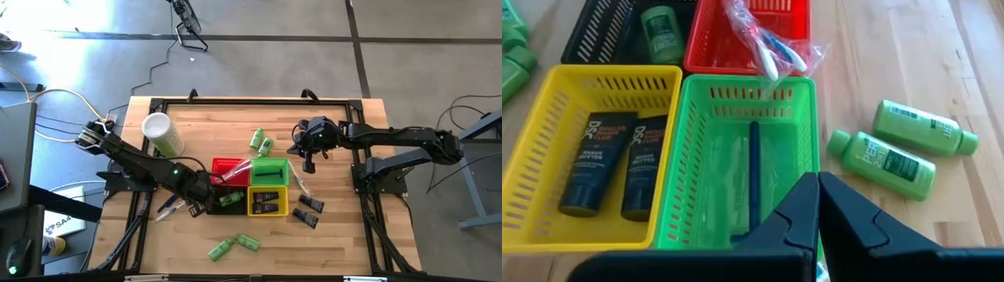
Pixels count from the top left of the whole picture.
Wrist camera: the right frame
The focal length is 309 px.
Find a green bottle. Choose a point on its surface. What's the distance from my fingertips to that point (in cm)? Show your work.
Where the fingertips would meet: pixel (822, 181), depth: about 10.9 cm
Green bottle: pixel (660, 29), depth: about 33.1 cm
Ahead = object depth - fingertip depth = 33.1 - 10.9 = 22.2 cm
Right of the fingertips: about -15.3 cm
Down from the fingertips: about -12.7 cm
Distance = sqrt(ahead^2 + right^2 + down^2) = sqrt(22.2^2 + (-15.3)^2 + (-12.7)^2) = 29.8 cm
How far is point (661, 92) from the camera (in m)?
0.291
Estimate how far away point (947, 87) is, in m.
0.349
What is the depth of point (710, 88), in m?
0.277
